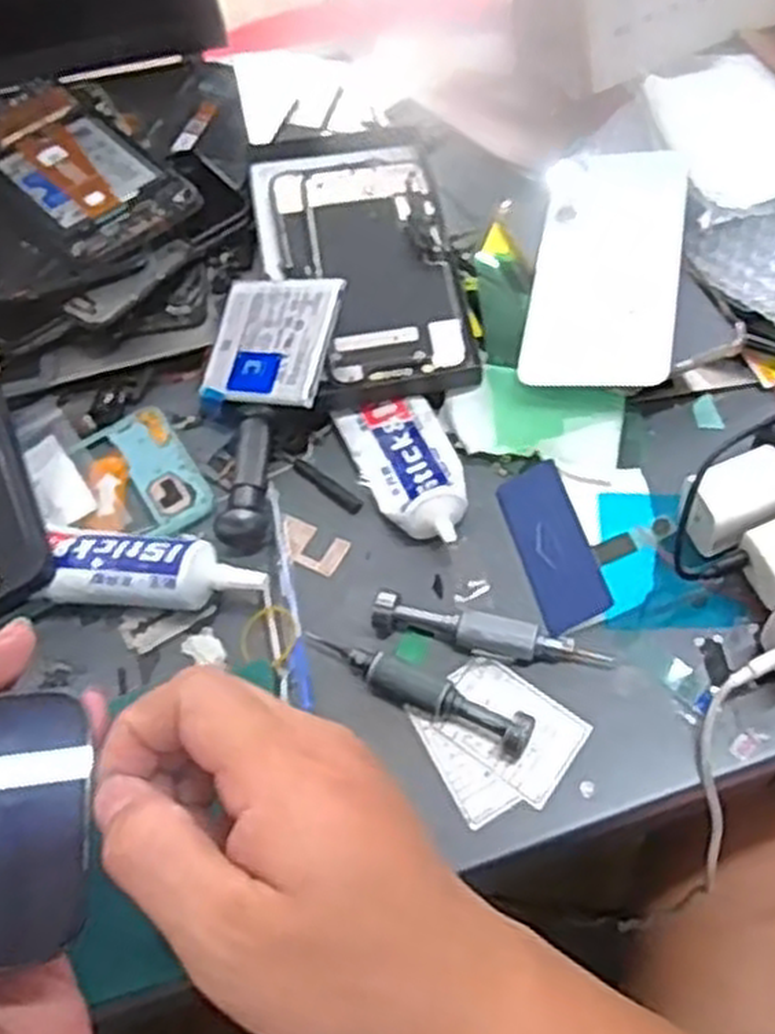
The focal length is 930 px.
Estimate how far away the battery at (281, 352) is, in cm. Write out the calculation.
Edge pixels: (202, 400), (344, 283)
Actual size across the line of sight ~ 9.1 cm
Size in the image = sqrt((344 - 202)**2 + (400 - 283)**2) = 184 px
Distance = focal length * actual size / size in the image = 930 * 9.1 / 184 = 46.0 cm
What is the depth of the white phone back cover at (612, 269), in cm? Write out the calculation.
Edge pixels: (618, 154), (594, 389)
Actual size across the line of sight ~ 12.5 cm
Size in the image = sqrt((618 - 594)**2 + (389 - 154)**2) = 236 px
Distance = focal length * actual size / size in the image = 930 * 12.5 / 236 = 49.3 cm
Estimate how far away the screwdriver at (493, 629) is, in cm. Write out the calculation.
Edge pixels: (371, 610), (616, 662)
Actual size across the line of sight ~ 11.0 cm
Size in the image = sqrt((616 - 371)**2 + (662 - 610)**2) = 250 px
Distance = focal length * actual size / size in the image = 930 * 11.0 / 250 = 40.9 cm
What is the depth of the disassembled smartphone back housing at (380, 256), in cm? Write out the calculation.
Edge pixels: (326, 138), (391, 398)
Actual size across the line of sight ~ 14.7 cm
Size in the image = sqrt((391 - 326)**2 + (398 - 138)**2) = 268 px
Distance = focal length * actual size / size in the image = 930 * 14.7 / 268 = 51.0 cm
